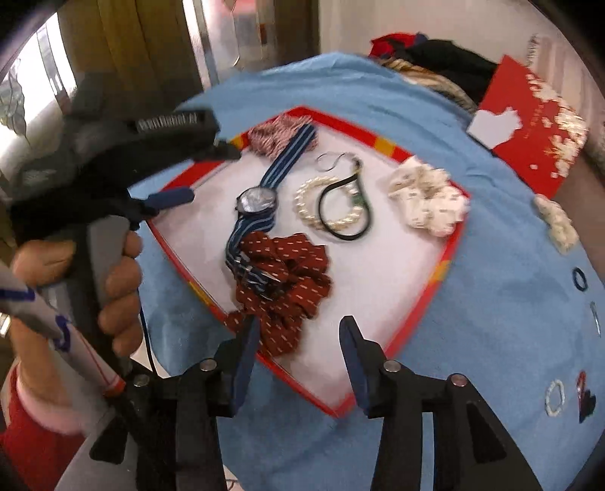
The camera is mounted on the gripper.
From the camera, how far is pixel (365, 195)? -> Looks like 231 mm.
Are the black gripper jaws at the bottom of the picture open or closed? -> The gripper is open, with a wide gap between its two jaws.
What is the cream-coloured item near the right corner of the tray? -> A fabric scrunchie
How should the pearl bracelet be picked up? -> Grip it gently by one side of the loop and lift slowly, so the string of beads isn't strained and the black band lying over it doesn't snag.
